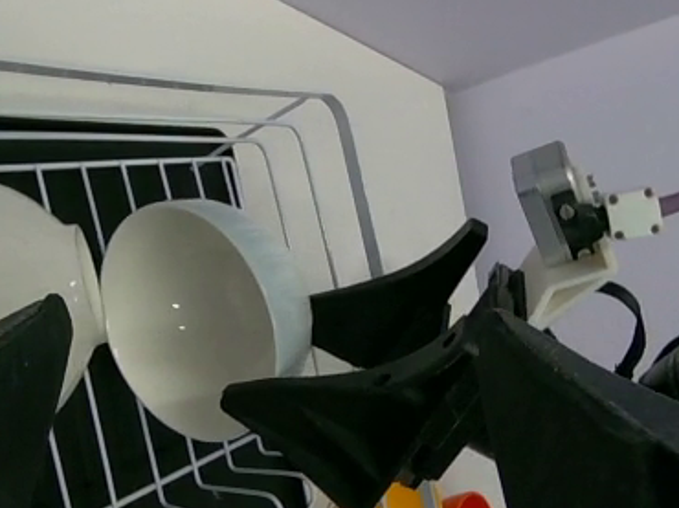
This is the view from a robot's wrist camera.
To hide the white bowl seen at <206, 305>, which half of the photo should you cover, the left or right?
(A) right
(B) left
Answer:
B
Pushed sideways the short way to the frame's border, which border does the white bowl seen at <206, 305> hit, left or right?
(A) left
(B) right
Answer:
A
